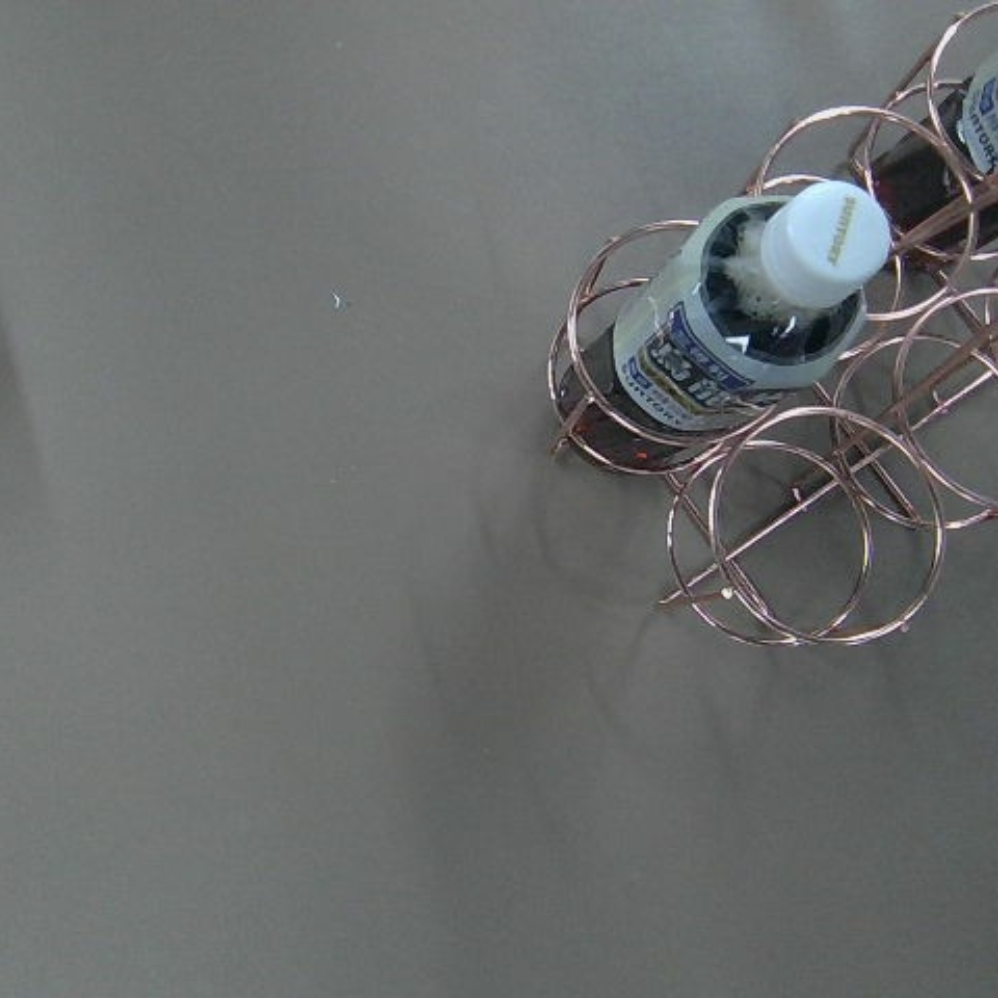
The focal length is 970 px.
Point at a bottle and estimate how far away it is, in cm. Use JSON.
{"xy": [753, 310], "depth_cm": 28.5}
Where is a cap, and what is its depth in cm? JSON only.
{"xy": [828, 240], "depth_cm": 25.9}
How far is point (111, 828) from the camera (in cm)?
43.2
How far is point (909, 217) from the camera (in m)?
0.442
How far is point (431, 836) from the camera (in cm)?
43.7
